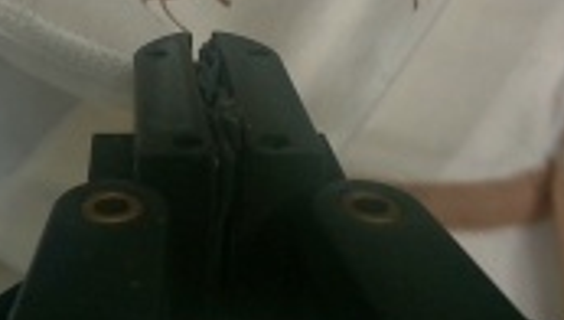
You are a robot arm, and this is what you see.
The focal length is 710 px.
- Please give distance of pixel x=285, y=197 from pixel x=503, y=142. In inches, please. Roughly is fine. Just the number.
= 5
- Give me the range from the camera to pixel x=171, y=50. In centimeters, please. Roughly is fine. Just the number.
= 11
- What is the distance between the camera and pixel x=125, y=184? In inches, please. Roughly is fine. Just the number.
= 3
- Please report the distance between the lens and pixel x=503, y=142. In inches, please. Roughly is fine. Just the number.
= 8
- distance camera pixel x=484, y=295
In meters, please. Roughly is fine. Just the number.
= 0.07
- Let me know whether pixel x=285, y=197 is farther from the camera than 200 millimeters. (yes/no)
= no
